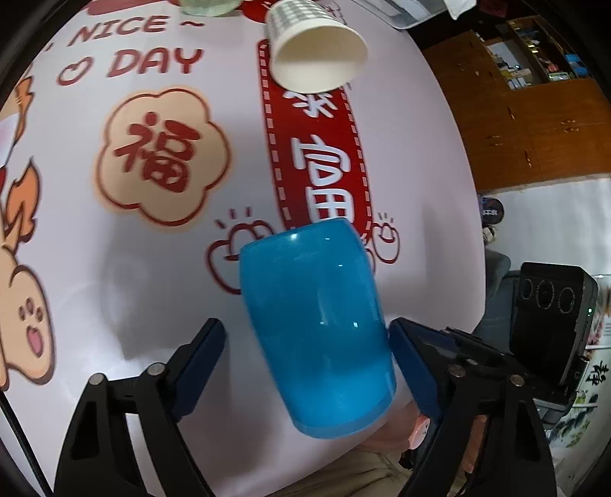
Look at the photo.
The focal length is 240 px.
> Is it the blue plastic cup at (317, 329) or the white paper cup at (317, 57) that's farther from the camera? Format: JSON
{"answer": "white paper cup"}
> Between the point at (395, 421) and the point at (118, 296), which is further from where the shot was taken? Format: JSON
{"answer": "point at (395, 421)"}
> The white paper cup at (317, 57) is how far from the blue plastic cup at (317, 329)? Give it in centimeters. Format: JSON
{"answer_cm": 19.3}
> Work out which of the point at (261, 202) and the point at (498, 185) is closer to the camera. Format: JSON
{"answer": "point at (261, 202)"}
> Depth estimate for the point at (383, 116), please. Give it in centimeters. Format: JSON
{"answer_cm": 22.6}
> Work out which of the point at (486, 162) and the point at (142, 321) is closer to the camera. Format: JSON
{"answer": "point at (142, 321)"}
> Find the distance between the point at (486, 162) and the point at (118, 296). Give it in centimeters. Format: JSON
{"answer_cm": 193.7}
